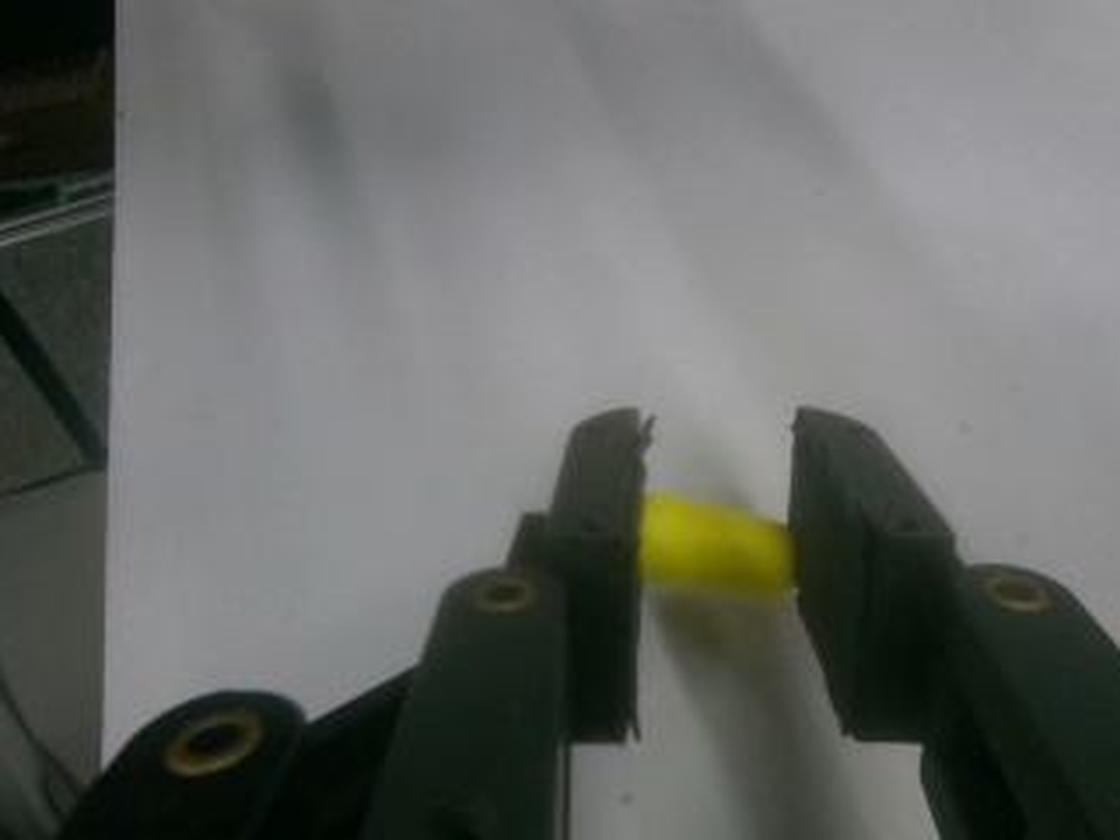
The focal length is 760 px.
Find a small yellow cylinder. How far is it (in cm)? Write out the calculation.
Location: (715, 544)
Endpoints: (711, 593), (723, 507)
Apparent span = √((723 − 711)² + (593 − 507)²) = 87 px
Physical span ≈ 1.0 cm
Depth = focal length × physical span ÷ apparent span = 760 × 1.0 ÷ 87 = 8.7 cm
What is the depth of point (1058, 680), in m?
0.055
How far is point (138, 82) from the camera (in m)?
0.191
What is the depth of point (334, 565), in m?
0.124
